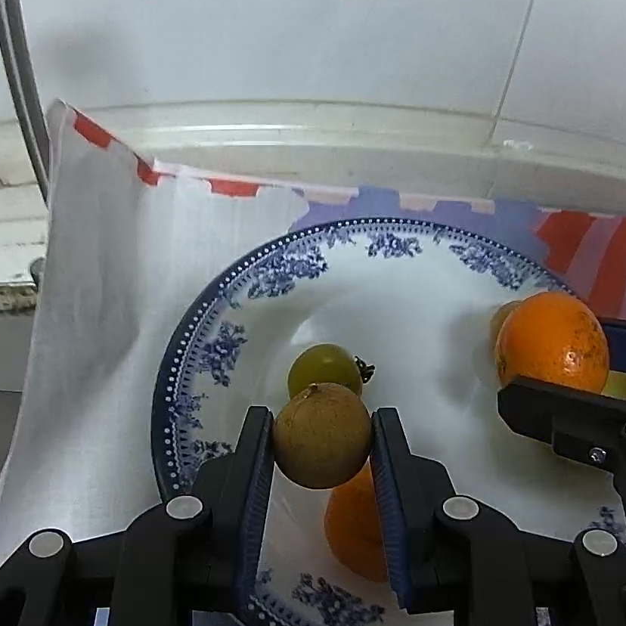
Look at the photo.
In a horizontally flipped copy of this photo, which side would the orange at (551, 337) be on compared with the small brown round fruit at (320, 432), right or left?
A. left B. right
A.
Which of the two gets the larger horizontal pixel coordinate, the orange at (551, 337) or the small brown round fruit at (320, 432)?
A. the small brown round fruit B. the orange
B.
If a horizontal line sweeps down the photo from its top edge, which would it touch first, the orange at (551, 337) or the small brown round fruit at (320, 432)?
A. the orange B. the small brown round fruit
A.
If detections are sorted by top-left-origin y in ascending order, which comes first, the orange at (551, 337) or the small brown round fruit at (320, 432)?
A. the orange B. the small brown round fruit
A.
